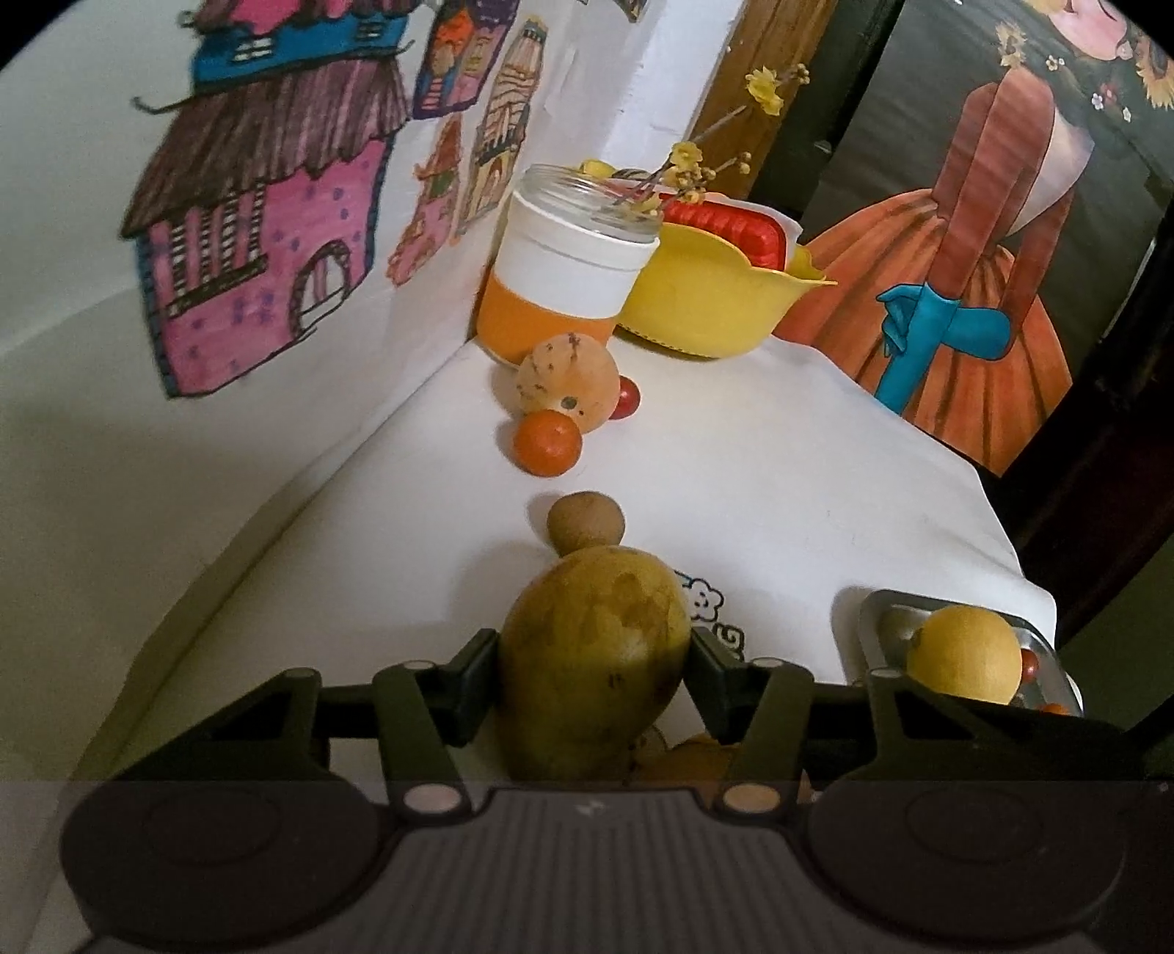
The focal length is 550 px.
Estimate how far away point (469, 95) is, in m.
0.135
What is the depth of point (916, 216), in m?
0.590
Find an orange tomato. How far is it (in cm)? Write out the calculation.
Pixel: (548, 442)
Endpoints: (532, 474), (563, 413)
Size in the image = sqrt((563 - 532)**2 + (474 - 413)**2) = 68 px
True size ~ 2.9 cm
Depth = focal length * true size / size in the image = 550 * 2.9 / 68 = 23.5 cm
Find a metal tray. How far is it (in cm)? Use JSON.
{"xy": [890, 617], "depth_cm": 24.2}
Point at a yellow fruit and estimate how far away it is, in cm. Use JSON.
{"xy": [963, 650], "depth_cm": 19.0}
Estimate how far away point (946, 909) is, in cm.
3.4
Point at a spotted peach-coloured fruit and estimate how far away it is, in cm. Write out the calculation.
Pixel: (569, 376)
Endpoints: (522, 363), (618, 395)
Size in the image = sqrt((618 - 522)**2 + (395 - 363)**2) = 101 px
True size ~ 4.8 cm
Depth = focal length * true size / size in the image = 550 * 4.8 / 101 = 26.1 cm
